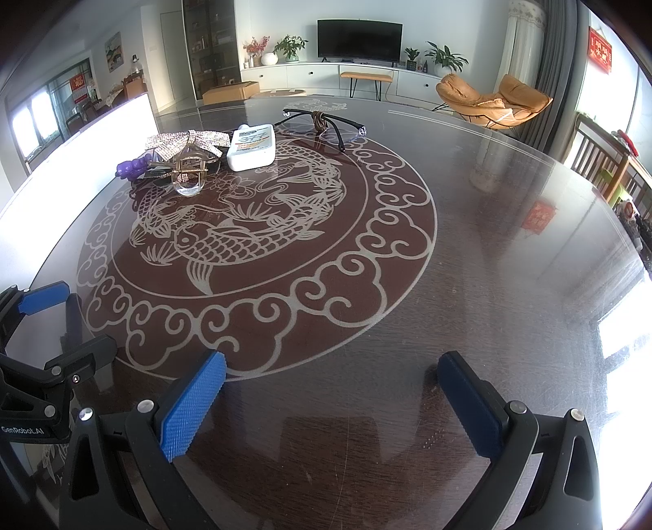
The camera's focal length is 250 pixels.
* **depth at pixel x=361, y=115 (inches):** 13.0
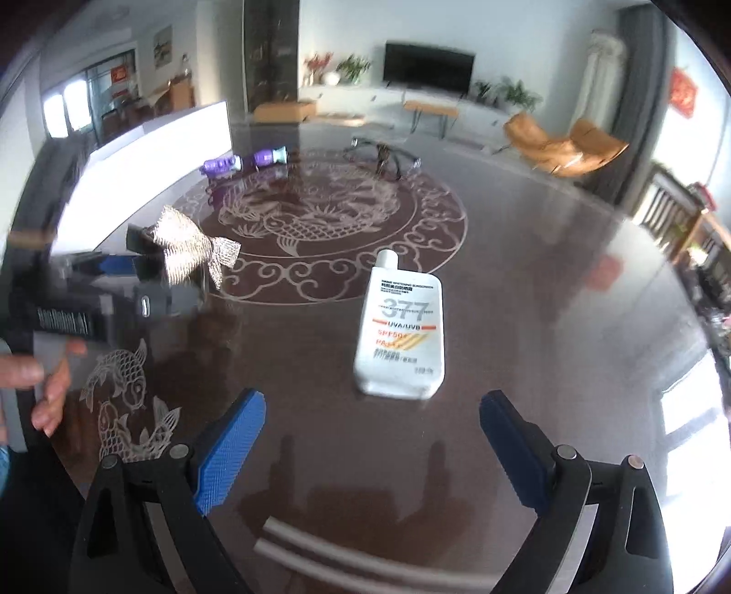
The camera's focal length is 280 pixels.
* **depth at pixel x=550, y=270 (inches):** 9.7
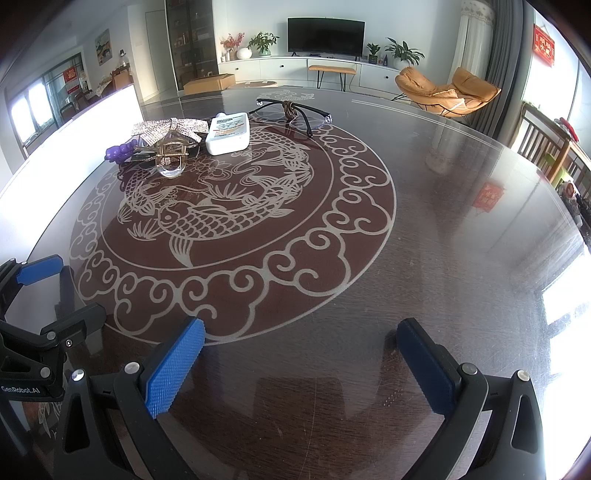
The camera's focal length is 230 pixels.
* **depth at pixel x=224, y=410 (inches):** 3.6
